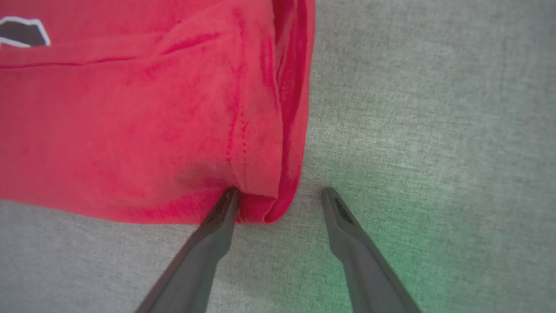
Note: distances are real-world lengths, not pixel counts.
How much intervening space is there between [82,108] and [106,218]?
0.056 meters

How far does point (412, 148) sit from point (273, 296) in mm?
91

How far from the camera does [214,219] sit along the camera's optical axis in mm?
82

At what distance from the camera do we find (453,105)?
0.284 ft

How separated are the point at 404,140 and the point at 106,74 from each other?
14.1cm

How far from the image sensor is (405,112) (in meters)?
0.089

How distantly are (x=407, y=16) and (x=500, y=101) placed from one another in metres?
0.053

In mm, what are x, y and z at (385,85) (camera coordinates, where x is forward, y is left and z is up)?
(90, -46, 37)

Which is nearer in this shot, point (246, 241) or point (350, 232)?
point (350, 232)

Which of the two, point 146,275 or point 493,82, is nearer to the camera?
point 493,82

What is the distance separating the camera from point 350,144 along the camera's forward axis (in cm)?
9.2

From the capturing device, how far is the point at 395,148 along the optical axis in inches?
3.53

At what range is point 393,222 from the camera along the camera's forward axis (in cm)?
9.1

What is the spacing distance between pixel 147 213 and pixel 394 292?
10.6cm

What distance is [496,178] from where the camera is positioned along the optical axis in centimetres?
8.5

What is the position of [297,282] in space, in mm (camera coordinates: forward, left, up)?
(98, -9, -50)

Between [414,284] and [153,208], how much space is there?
0.405 ft

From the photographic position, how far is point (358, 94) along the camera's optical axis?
9.1cm

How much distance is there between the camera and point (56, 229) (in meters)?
0.115

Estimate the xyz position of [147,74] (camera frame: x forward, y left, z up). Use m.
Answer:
(0.098, 0.060, 0.046)
